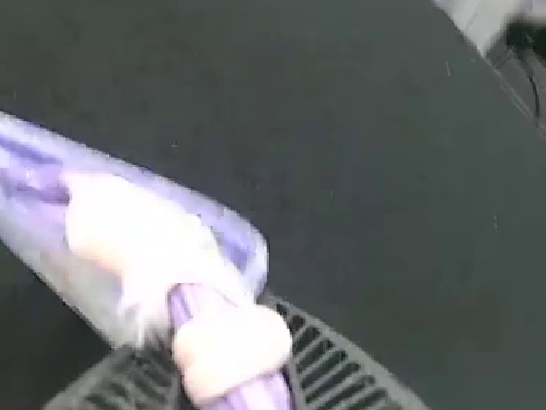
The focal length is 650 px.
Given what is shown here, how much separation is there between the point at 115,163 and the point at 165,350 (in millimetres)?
264

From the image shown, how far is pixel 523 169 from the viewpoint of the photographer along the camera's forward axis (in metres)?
0.486

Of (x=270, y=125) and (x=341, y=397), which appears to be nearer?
(x=341, y=397)

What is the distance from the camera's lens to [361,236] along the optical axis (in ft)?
1.336

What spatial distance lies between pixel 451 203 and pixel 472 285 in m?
0.058

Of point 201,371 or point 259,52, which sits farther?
point 259,52

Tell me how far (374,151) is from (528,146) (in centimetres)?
14.0

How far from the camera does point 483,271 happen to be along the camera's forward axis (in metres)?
0.434

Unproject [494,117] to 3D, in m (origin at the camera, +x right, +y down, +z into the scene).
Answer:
(0.169, -0.067, 0.494)

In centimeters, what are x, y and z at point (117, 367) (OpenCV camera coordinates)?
(-2.6, 2.7, 10.7)

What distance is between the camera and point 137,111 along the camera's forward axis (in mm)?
380

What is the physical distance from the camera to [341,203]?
41.1 centimetres

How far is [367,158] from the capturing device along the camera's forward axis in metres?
0.432

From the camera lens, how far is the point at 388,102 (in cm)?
45.8

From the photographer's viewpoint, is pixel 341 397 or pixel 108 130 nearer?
pixel 341 397

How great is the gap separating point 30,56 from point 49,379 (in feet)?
0.584

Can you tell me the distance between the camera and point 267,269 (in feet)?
1.226

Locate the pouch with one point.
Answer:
(121, 230)
